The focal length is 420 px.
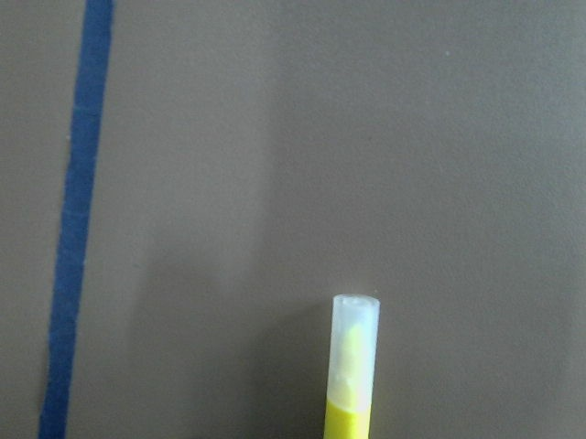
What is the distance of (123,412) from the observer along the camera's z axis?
0.155 m

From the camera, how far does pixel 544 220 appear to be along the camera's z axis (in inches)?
5.89

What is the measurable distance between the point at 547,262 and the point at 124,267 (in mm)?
151

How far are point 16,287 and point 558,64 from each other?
0.672 feet

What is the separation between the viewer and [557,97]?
145 millimetres

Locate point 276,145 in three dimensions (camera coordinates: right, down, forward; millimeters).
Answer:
(-6, -25, 146)

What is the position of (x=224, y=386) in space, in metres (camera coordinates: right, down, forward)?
(-0.025, 0.061, 0.154)

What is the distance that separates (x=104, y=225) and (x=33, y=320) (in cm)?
4.4

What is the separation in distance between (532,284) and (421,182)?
0.055 m

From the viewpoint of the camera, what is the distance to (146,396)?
0.154 meters

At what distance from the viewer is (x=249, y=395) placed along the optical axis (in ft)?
0.508

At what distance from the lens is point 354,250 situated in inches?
5.90

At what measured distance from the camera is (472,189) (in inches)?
5.84

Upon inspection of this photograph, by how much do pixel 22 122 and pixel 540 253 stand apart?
0.613 ft

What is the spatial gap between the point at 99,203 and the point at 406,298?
0.114 m

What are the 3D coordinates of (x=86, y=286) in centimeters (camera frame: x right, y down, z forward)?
(-7.4, 2.4, 15.0)

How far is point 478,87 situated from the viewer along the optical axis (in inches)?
5.70

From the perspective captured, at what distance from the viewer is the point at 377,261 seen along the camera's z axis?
0.150 meters
